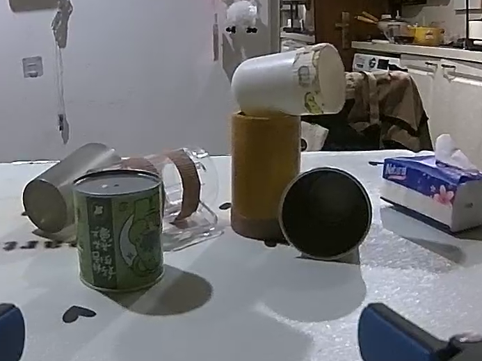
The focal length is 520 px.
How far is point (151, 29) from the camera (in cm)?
130.2
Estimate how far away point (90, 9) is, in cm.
127.4
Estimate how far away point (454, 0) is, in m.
2.65
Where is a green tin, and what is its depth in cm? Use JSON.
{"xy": [116, 203], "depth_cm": 37.0}
